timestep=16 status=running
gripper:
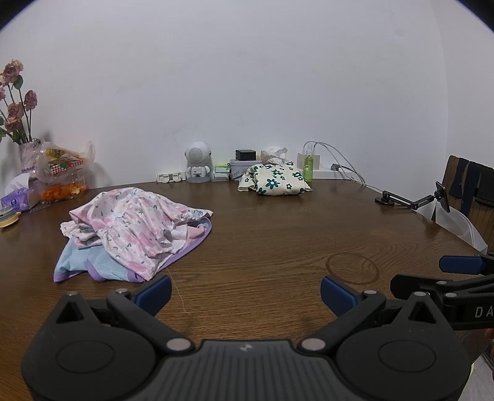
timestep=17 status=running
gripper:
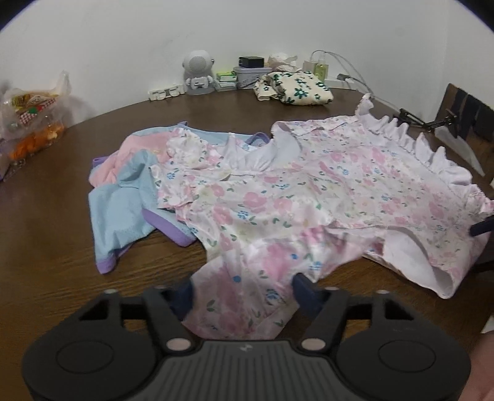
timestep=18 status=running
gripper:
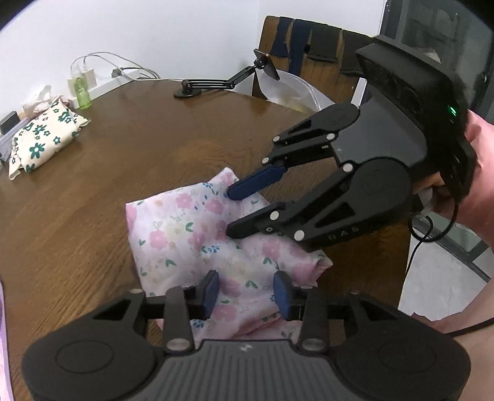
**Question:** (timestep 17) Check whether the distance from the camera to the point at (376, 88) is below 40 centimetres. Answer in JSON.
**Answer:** {"result": false}

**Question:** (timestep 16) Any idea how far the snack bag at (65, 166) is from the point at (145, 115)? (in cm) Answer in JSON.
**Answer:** {"result_cm": 32.9}

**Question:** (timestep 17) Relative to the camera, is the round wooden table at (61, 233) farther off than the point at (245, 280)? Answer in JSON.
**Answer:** {"result": true}

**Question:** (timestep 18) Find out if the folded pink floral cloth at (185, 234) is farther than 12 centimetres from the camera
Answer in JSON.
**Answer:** {"result": true}

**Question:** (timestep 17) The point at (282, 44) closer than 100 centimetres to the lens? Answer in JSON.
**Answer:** {"result": true}

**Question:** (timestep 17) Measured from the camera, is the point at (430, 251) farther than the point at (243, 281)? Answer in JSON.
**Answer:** {"result": true}

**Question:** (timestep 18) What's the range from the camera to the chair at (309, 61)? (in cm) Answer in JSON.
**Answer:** {"result_cm": 62.3}

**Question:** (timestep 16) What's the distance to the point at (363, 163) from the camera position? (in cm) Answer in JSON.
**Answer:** {"result_cm": 84.2}

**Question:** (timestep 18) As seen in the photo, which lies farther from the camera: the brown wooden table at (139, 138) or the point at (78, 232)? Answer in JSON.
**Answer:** {"result": "brown wooden table at (139, 138)"}

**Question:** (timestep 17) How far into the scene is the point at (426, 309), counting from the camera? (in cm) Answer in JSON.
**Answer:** {"result_cm": 15.1}

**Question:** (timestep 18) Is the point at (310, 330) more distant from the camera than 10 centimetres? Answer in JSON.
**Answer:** {"result": false}

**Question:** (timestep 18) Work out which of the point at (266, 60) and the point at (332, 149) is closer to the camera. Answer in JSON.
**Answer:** {"result": "point at (332, 149)"}

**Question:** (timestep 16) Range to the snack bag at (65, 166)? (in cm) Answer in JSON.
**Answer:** {"result_cm": 55.9}

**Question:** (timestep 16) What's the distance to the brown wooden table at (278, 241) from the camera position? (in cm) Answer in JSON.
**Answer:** {"result_cm": 36.3}

